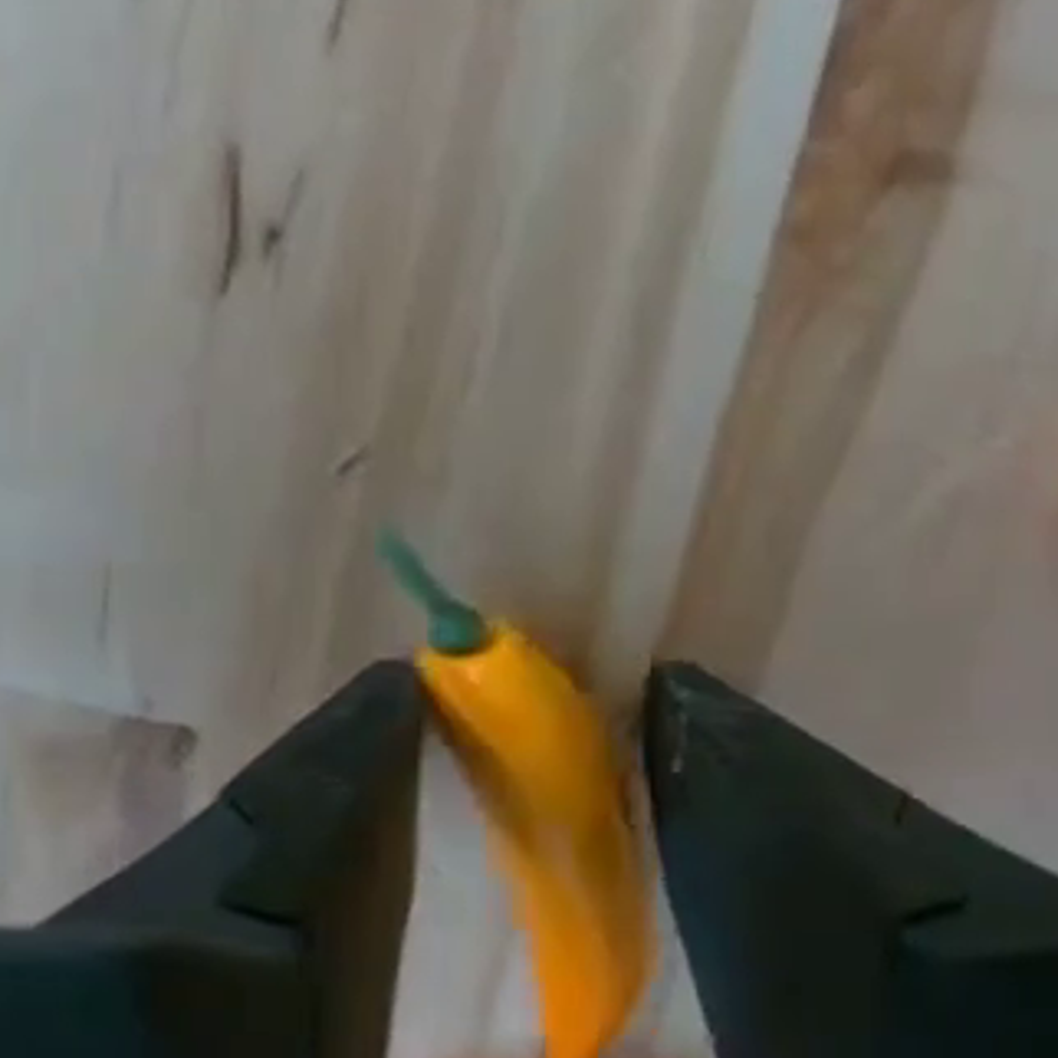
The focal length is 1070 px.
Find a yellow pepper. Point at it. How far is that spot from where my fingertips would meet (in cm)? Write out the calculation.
Where the fingertips would meet: pixel (545, 718), depth ~ 11.0 cm
Yellow pepper: pixel (524, 731), depth ~ 10.2 cm
Forward = object depth - fingertip depth = 10.2 - 11.0 = -0.8 cm
Right of the fingertips ~ -0.3 cm
Down from the fingertips ~ 0.0 cm
Straight-line distance = sqrt(forward**2 + right**2 + down**2) = sqrt((-0.8)**2 + (-0.3)**2 + 0.0**2) = 0.9 cm
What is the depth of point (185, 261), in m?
0.099
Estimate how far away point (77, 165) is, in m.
0.096
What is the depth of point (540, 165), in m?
0.099
